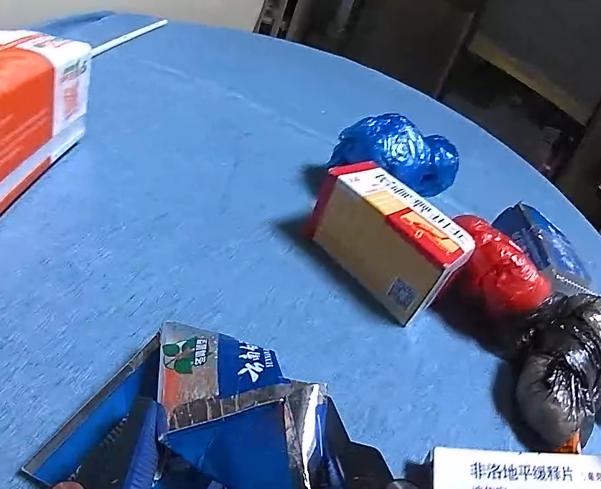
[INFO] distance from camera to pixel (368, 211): 22.7 cm.
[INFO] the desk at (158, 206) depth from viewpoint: 23.6 cm.
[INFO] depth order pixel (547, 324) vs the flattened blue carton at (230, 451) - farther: Pixel (547, 324).
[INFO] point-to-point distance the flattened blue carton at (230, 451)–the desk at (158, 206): 16.6 cm.
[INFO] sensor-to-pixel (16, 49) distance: 18.0 cm.
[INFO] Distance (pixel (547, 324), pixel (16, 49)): 33.0 cm.
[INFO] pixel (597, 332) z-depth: 22.7 cm.
